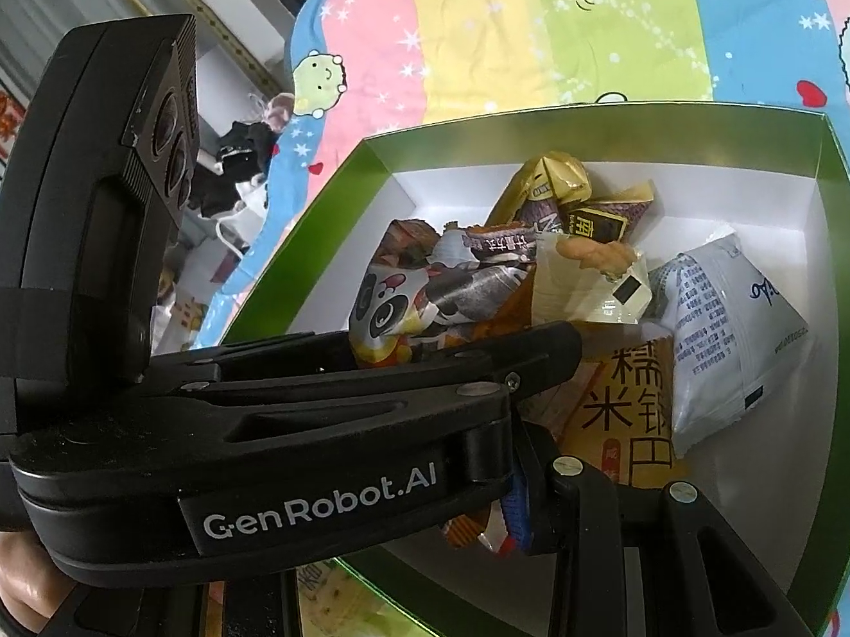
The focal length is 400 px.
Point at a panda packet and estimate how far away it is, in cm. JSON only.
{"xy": [422, 301], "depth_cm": 10.0}
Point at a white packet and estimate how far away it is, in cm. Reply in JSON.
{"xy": [739, 339], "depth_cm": 9.8}
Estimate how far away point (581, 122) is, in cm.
16.2
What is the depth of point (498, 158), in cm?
21.1
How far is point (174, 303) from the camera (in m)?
0.795
